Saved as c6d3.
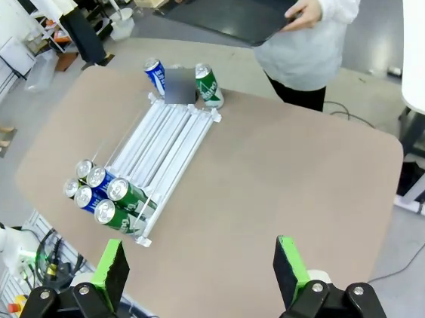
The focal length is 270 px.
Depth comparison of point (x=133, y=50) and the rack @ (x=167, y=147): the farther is point (x=133, y=50).
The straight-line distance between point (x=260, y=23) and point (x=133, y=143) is 0.46 meters.
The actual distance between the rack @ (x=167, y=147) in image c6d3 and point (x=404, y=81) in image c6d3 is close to 0.69 meters.
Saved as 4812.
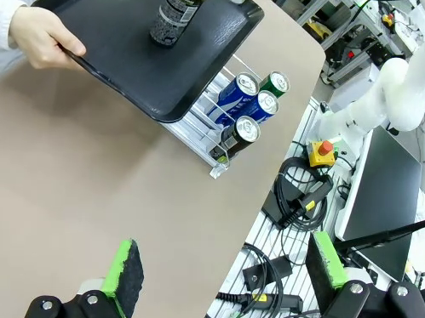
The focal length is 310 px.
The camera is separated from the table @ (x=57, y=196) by 0.48 meters.
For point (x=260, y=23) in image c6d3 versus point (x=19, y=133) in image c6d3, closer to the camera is point (x=260, y=23) in image c6d3.
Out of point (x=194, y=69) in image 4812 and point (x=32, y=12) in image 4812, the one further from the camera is point (x=194, y=69) in image 4812.
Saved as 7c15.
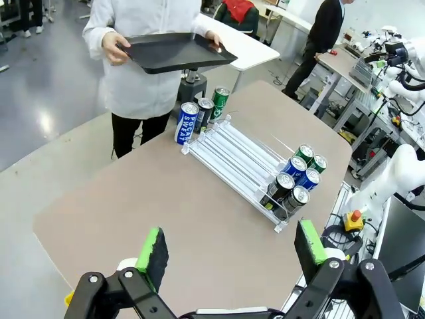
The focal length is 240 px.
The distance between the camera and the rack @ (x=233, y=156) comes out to 0.77 meters.
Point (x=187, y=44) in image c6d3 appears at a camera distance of 2.34 meters.
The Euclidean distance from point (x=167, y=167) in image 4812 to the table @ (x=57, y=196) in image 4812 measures 0.22 meters.
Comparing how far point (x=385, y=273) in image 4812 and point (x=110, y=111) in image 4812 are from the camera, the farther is point (x=385, y=273) in image 4812.
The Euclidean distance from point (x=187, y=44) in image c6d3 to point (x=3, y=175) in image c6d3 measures 2.42 meters.
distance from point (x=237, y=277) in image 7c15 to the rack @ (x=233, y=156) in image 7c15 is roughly 0.38 meters
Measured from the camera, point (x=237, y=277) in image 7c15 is 0.54 meters away.
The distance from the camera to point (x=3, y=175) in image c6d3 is 2.42 meters.
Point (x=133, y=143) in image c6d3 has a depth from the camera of 0.76 meters.
